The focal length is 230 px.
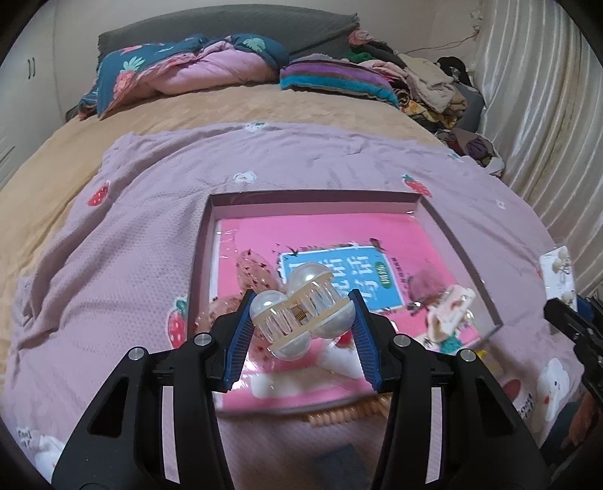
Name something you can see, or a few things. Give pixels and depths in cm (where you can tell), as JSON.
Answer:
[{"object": "peach coil hair tie", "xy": [346, 413]}, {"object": "cream hair clip", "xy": [448, 313], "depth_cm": 18.9}, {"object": "pink printed sheet", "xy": [331, 241], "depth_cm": 27.2}, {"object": "shallow open box", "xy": [454, 243], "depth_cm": 25.7}, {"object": "lilac blanket", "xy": [124, 241], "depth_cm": 21.5}]

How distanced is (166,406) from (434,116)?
1.92m

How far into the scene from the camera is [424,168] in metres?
0.45

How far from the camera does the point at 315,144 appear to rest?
0.44 metres

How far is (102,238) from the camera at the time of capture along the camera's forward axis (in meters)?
0.20

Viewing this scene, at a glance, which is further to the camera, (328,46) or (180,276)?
(328,46)

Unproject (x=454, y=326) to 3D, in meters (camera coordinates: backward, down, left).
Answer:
(-0.179, 0.085, -0.151)

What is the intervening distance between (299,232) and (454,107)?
1.79 meters

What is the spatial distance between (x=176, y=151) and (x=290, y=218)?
27.2 cm

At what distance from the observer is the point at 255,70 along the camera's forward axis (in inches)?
34.58

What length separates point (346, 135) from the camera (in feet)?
1.67

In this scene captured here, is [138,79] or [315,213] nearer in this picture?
[315,213]

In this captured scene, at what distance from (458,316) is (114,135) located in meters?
0.90

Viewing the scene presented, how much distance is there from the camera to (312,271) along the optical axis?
0.10 meters

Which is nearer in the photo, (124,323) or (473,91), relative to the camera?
(124,323)

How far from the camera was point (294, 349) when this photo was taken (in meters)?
0.09

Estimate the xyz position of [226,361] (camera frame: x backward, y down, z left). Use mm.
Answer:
(-69, 42, 26)

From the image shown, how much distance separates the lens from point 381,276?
0.797 feet
